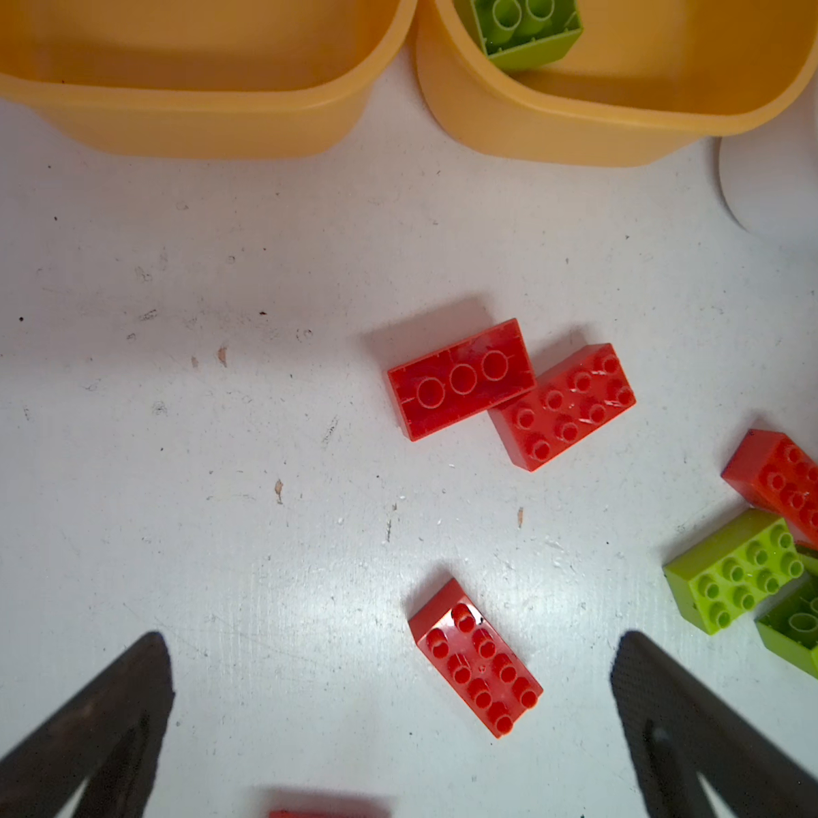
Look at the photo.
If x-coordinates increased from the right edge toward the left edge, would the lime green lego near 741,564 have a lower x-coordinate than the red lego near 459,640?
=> yes
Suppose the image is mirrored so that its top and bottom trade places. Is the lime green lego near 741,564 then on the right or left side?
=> right
